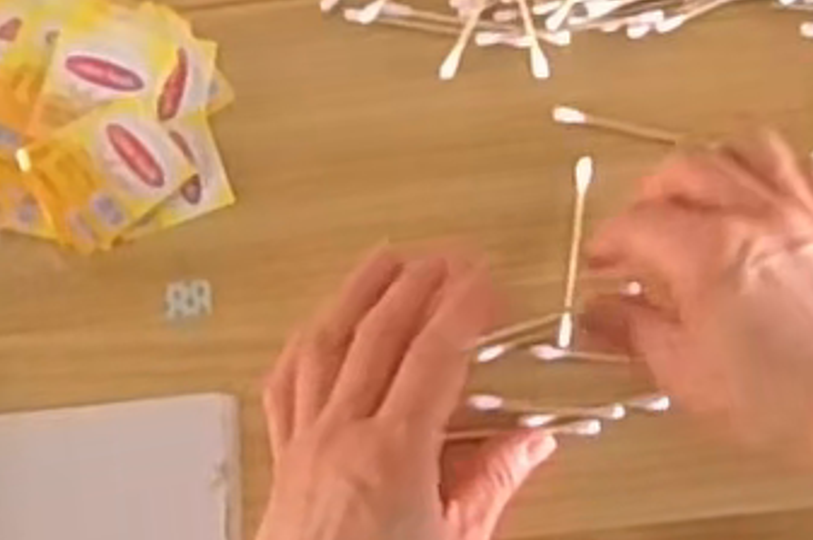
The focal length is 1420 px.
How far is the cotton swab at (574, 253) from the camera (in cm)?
55.2
